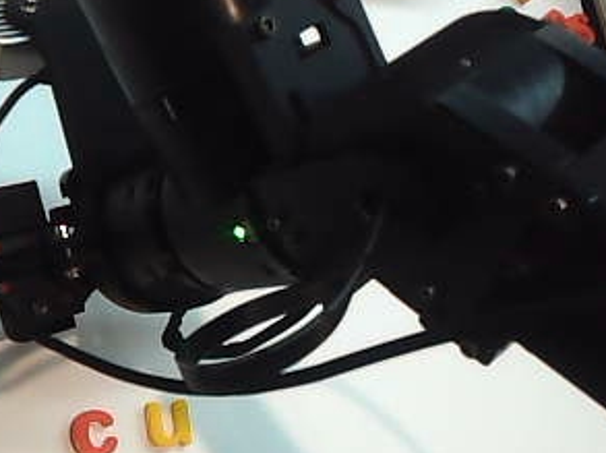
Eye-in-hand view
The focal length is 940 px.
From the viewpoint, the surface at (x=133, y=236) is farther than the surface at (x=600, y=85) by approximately 92mm.
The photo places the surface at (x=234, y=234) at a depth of 273mm.
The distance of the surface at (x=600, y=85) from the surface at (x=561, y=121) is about 12mm.
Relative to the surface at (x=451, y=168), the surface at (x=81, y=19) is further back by 139mm.
